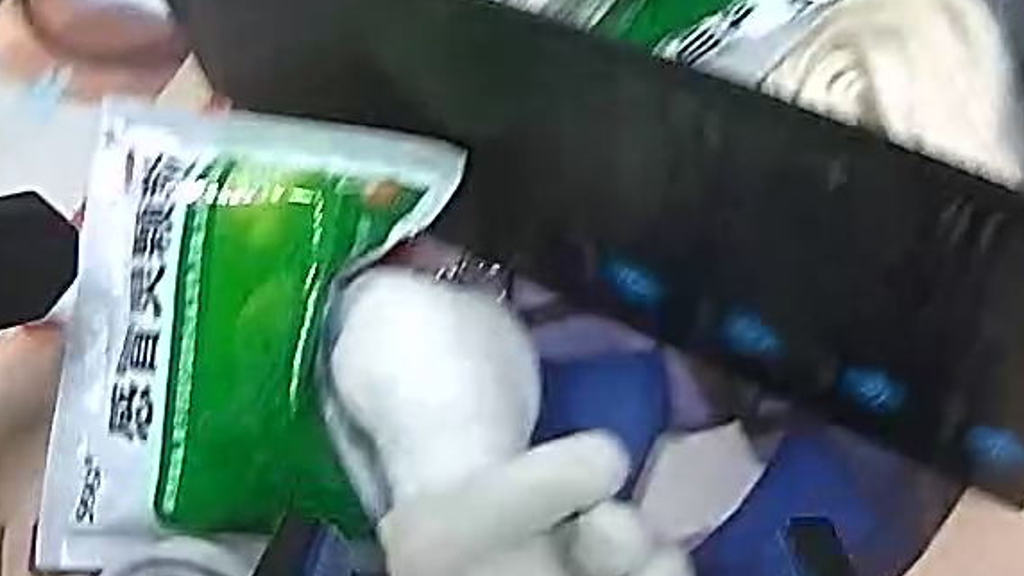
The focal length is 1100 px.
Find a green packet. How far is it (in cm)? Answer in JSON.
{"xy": [219, 237], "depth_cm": 17.5}
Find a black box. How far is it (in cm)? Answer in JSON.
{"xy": [946, 308], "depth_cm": 13.8}
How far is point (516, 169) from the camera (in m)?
0.172
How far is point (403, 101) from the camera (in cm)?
17.5
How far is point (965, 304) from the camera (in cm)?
13.5
